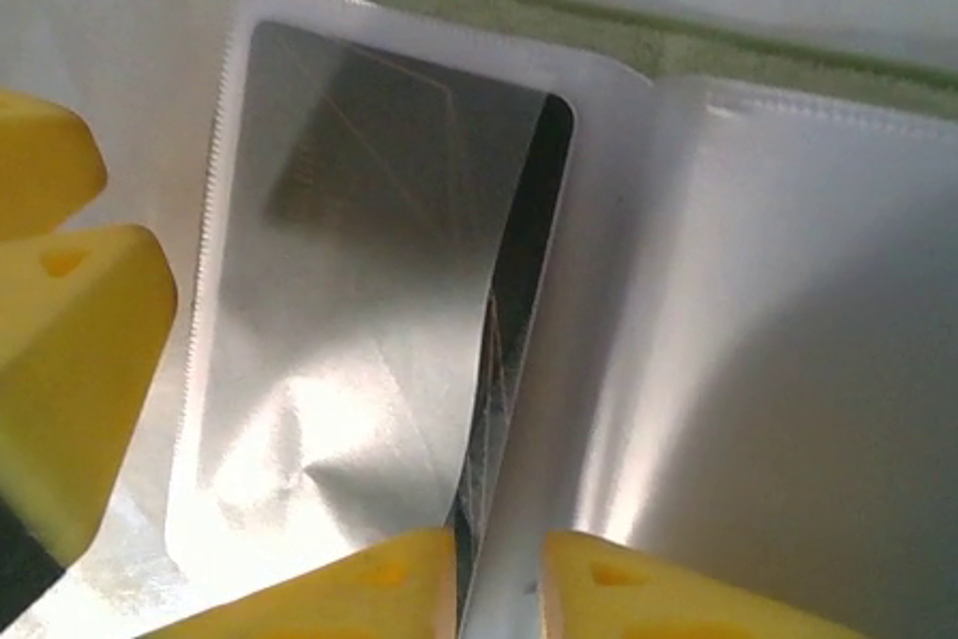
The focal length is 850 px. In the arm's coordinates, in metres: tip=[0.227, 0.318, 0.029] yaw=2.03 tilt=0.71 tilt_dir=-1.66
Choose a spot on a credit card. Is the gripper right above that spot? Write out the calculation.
Credit card: at (371, 266)
Spot straight below the gripper: (570, 526)
Gap right in the picture ≈ -0.033 m
Gap up in the picture ≈ 0.030 m
Picture right, in the arm's axes = (cos(yaw), sin(yaw)) = (cos(2.03), sin(2.03)) = (-0.443, 0.896)
Picture up, in the arm's axes = (-sin(yaw), cos(yaw)) = (-0.896, -0.443)
Move = gap right × picture right + gap up × picture up = -0.033 × (-0.443, 0.896) + 0.030 × (-0.896, -0.443) = (-0.012, -0.043) m
New position = tip + move = (0.227, 0.318) + (-0.012, -0.043) = (0.215, 0.275) m
Distance to move = √((-0.012)² + (-0.043)²) = 0.045 m
Lined up (within 0.02 m)? 0.045 ≥ 0.02, so no
